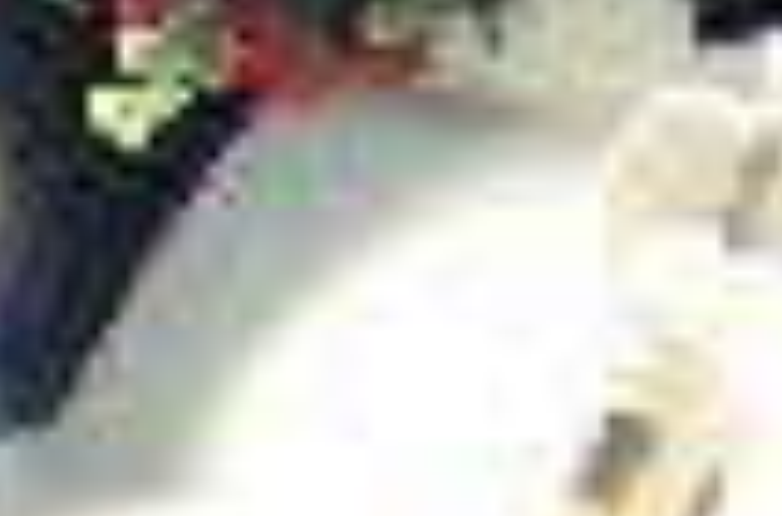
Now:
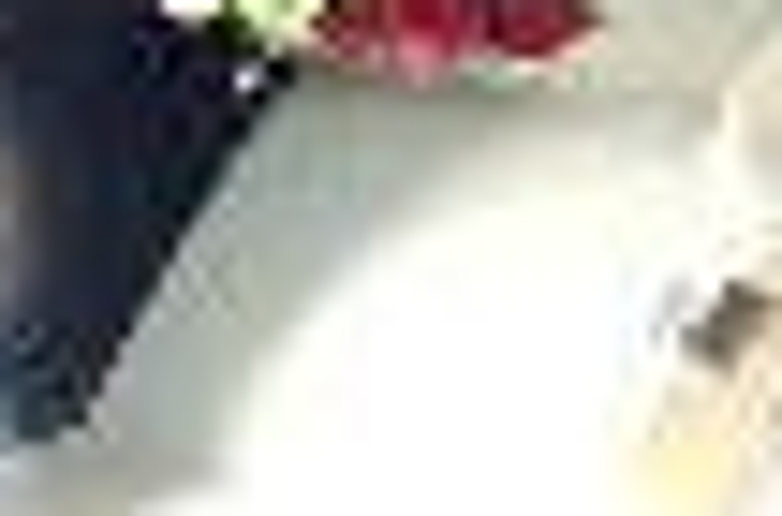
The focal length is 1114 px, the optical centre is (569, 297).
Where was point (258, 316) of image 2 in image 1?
[238, 319]
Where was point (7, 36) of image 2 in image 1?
out of view
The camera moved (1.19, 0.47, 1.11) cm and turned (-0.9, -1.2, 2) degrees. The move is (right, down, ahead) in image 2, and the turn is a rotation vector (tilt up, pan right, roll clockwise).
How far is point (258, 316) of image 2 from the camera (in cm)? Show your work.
Same point in image 1: (238, 319)
Lens distortion: small
Without the rotation = (238, 319) rotated by (0.9, 1.2, -2) degrees = (264, 312)
Parallax in x = 264 − 258 = 6 px, too small to triangulate
Depth by eye ≈ 295.7 cm
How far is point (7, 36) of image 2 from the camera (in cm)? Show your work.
Same point in image 1: out of view, so can't triangulate
Depth by eye ≈ 267.2 cm
